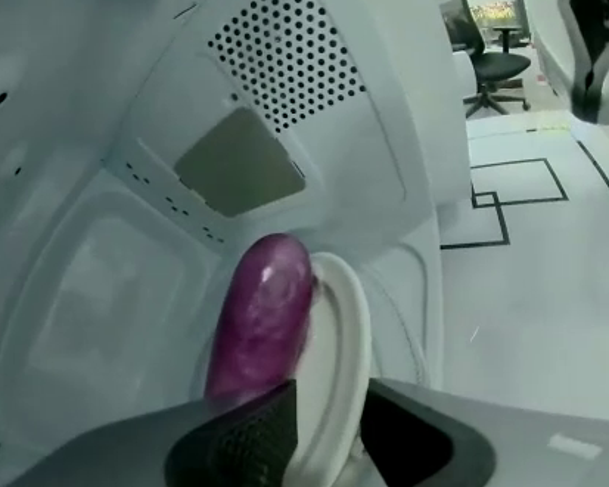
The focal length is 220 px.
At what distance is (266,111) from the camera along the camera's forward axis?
0.125 meters

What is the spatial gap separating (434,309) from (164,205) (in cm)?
26.6

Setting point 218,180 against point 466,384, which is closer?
point 466,384

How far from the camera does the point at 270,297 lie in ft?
0.374

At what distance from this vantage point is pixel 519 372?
8.8 cm

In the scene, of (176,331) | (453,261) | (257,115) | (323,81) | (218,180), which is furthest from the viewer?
(176,331)

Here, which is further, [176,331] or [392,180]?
[176,331]

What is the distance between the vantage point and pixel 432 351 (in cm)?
10.4

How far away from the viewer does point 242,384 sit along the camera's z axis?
3.95 inches

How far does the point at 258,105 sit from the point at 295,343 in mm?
136

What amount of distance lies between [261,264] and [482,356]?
0.155 meters

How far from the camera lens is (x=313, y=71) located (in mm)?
100

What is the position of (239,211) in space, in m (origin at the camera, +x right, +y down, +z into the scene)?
(-0.061, -0.030, 0.211)

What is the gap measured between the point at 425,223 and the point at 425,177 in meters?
0.035

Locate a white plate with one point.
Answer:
(341, 343)

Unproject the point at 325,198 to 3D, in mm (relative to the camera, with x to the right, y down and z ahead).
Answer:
(15, -34, 167)

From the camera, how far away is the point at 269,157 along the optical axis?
6.01 inches

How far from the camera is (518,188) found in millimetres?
165
